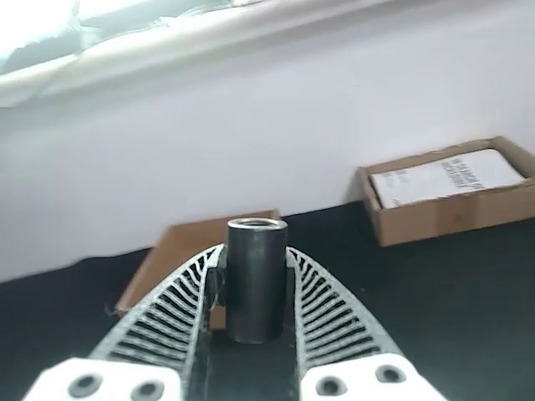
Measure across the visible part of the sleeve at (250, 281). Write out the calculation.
Physical size ≈ 2.2 cm
Endpoints: (219, 281), (287, 281)
Size in pixels = 287 − 219 = 68 px
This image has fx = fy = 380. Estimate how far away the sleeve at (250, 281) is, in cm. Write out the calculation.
Distance from the camera = focal length × physical size / size in pixels = 380 × 2.2 / 68 = 12.3 cm
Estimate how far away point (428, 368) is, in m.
0.303
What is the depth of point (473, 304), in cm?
33.8
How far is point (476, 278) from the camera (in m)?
0.360
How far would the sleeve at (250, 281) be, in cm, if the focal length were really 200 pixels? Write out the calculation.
Distance from the camera = focal length × physical size / size in pixels = 200 × 2.2 / 68 = 6.5 cm
